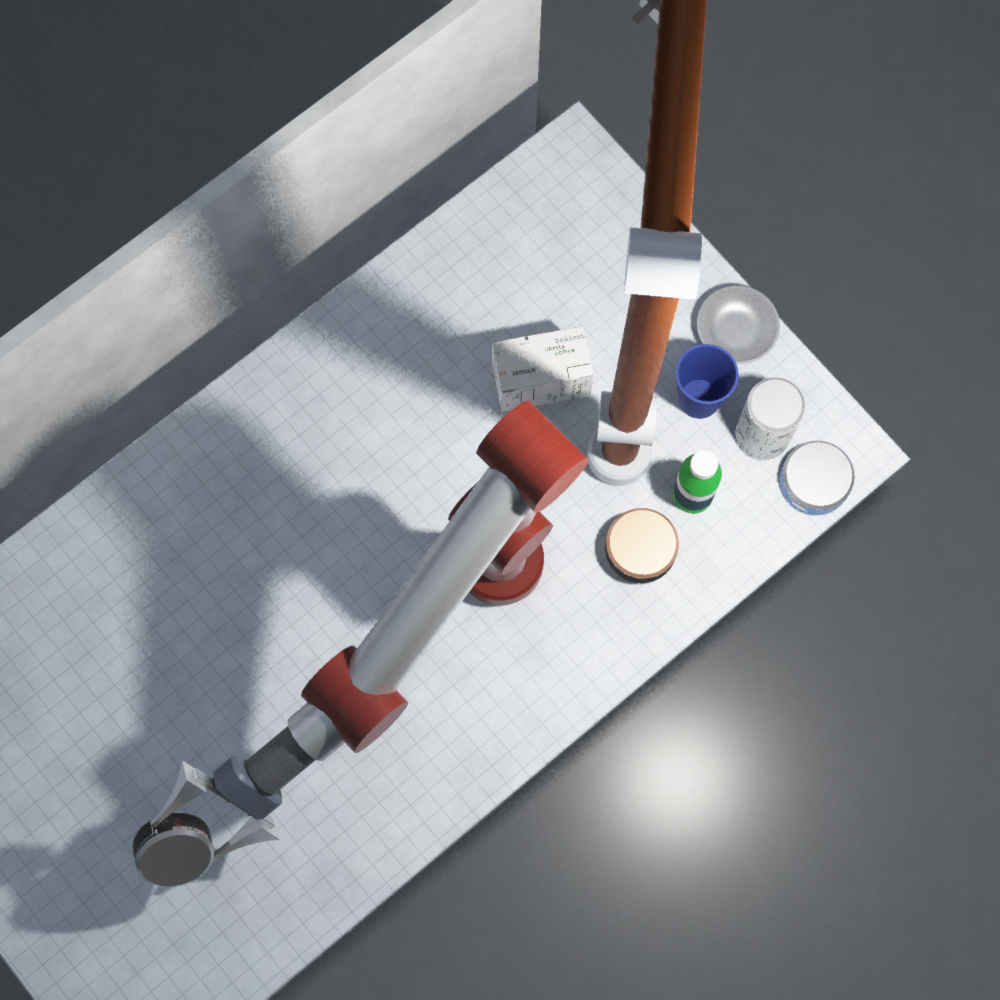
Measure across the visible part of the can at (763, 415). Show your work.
Real size ≈ 6.4 cm
Edge pixels: (744, 406), (794, 431)
Size in pixels = √((794 − 744)² + (431 − 406)²) = 56 px
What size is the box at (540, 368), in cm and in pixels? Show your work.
Real size ≈ 11.2 cm
Edge pixels: (495, 377), (589, 360)
Size in pixels = √((589 − 495)² + (377 − 360)²) = 96 px
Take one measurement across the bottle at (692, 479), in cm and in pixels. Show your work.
Real size ≈ 4.7 cm
Edge pixels: (678, 474), (716, 489)
Size in pixels = √((716 − 678)² + (489 − 474)²) = 41 px
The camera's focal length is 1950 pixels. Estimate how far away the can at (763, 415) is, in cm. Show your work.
Depth = focal length × real size ÷ size in pixels = 1950 × 6.4 ÷ 56 = 222.9 cm
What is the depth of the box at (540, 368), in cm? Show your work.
Depth = focal length × real size ÷ size in pixels = 1950 × 11.2 ÷ 96 = 227.5 cm
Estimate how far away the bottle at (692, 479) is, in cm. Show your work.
Depth = focal length × real size ÷ size in pixels = 1950 × 4.7 ÷ 41 = 223.5 cm
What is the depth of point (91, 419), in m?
2.442
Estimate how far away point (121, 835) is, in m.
2.219
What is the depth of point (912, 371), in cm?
303.6
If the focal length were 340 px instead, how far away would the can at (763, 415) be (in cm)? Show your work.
Depth = focal length × real size ÷ size in pixels = 340 × 6.4 ÷ 56 = 38.9 cm
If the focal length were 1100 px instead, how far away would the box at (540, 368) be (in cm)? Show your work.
Depth = focal length × real size ÷ size in pixels = 1100 × 11.2 ÷ 96 = 128.3 cm
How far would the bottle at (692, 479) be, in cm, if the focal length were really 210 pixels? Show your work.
Depth = focal length × real size ÷ size in pixels = 210 × 4.7 ÷ 41 = 24.1 cm
